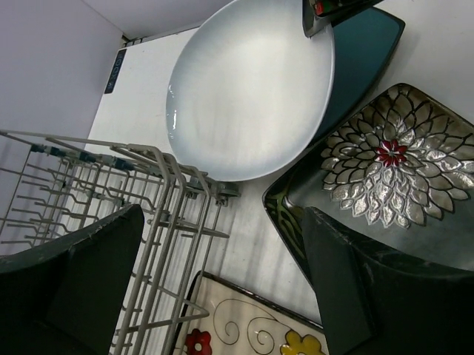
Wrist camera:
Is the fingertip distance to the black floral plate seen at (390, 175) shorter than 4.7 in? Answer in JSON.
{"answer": false}
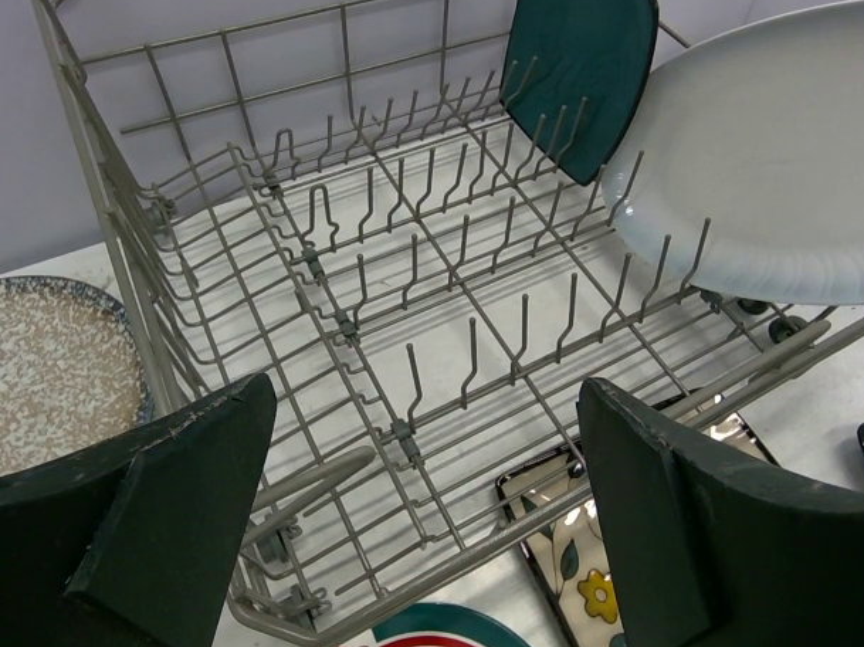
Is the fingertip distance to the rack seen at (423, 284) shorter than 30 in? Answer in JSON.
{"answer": true}
